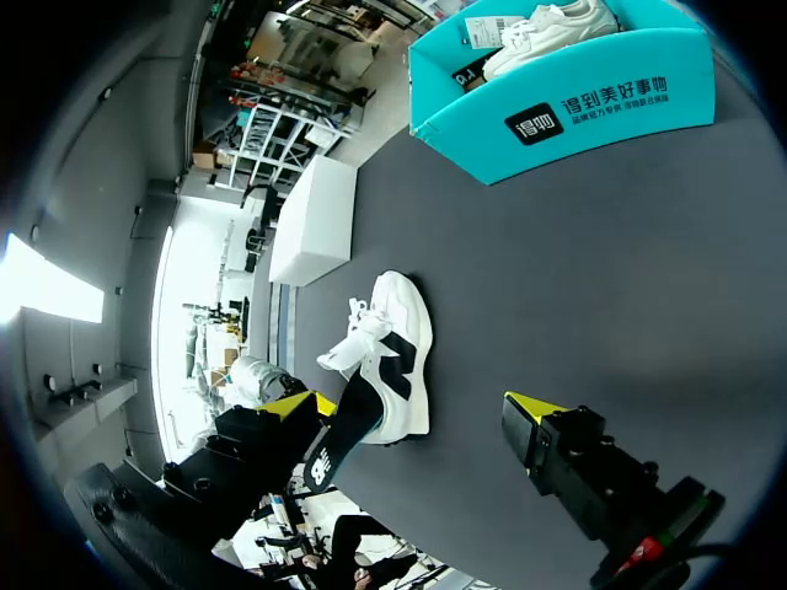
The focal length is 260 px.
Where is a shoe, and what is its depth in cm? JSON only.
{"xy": [386, 344], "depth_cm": 38.7}
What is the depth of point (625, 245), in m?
0.206
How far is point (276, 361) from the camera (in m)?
1.259
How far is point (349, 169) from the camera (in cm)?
68.5
